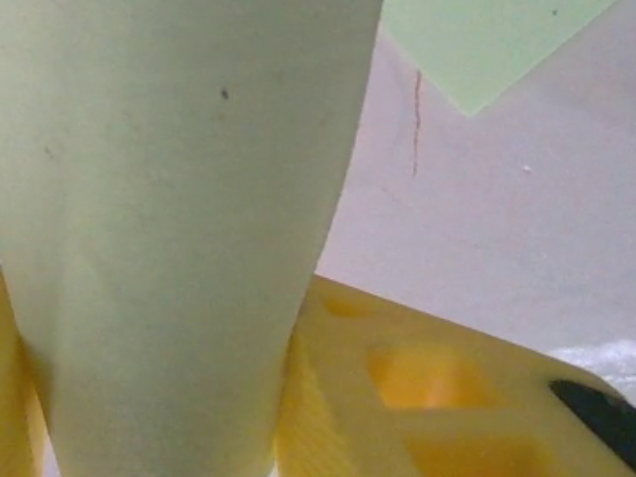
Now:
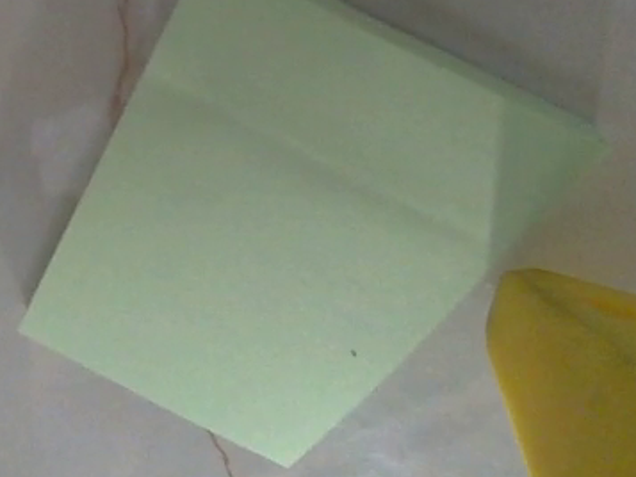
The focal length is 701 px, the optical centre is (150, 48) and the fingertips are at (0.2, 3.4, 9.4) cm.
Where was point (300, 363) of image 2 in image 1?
[512, 18]
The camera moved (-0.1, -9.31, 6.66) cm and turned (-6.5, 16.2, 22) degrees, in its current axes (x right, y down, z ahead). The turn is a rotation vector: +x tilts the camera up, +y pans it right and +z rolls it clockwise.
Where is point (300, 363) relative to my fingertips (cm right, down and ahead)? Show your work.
Match in image 1: (512, 18)
Lens distortion: small
Without the rotation = (512, 18) rotated by (6.5, -16.2, -22) degrees = (248, -143)
Shift in y = -143 - 363 = -506 px
Pixels from centre = -143 - 48 = -191 px
Depth = (focal length * move down - pixels from centre * move ahead) / shift = (701 * (-9.31) - (-191) * 6.66) / (-506) = (-6526.31 - (-1272.06)) / (-506) = -5254.25 / (-506) = 10.4 cm
Right of the camera = (x - centre x) * depth / focal length = (300 - 150) * 10.4 / 701 = 2.2 cm
Down from the camera = (y - centre y) * depth / focal length = (363 - 48) * 10.4 / 701 = 4.7 cm
Offset = (right, down, depth) - fingertips = (2.2, 4.7, 10.4) - (0.2, 3.4, 9.4) = (2.0, 1.3, 1.0) cm
Between the fingers? maybe
